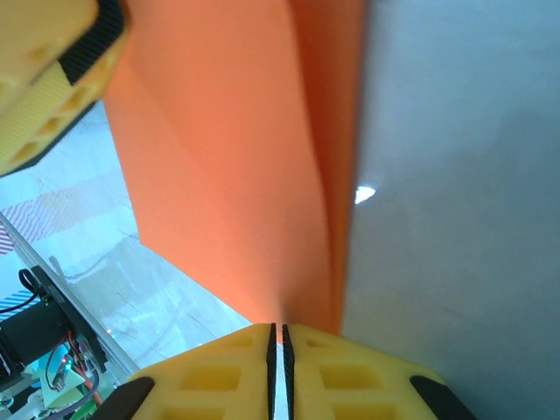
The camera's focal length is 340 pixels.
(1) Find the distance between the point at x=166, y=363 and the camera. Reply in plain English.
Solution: From the lens, the point at x=166, y=363 is about 2.7 inches away.
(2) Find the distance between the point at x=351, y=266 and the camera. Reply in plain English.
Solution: From the lens, the point at x=351, y=266 is about 2.7 inches away.
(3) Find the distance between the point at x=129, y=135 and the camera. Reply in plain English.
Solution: From the lens, the point at x=129, y=135 is about 4.3 inches away.
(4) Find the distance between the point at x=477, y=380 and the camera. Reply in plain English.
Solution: From the lens, the point at x=477, y=380 is about 2.3 inches away.
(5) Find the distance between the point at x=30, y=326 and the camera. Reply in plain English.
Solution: From the lens, the point at x=30, y=326 is about 15.9 inches away.
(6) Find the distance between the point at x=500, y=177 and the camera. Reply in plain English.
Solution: From the lens, the point at x=500, y=177 is about 1.7 inches away.
